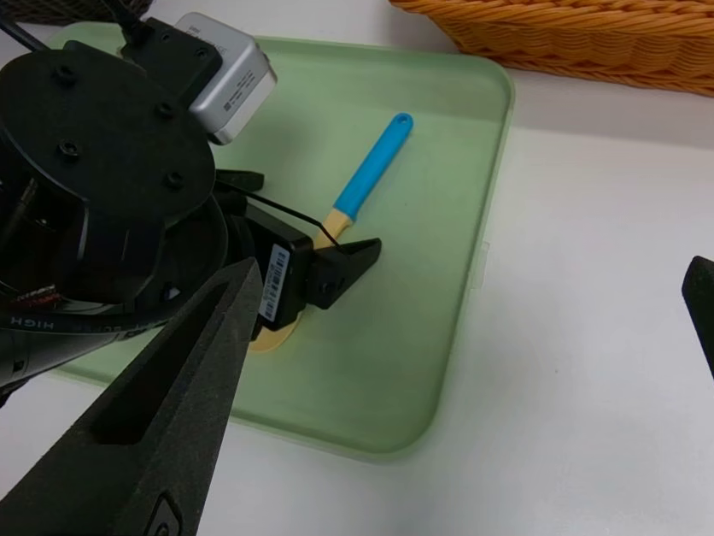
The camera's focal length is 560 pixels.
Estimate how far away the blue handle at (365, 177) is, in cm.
37.3
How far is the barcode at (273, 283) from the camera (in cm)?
28.8
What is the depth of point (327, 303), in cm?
29.4
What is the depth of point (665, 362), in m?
0.300
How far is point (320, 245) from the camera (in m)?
0.350
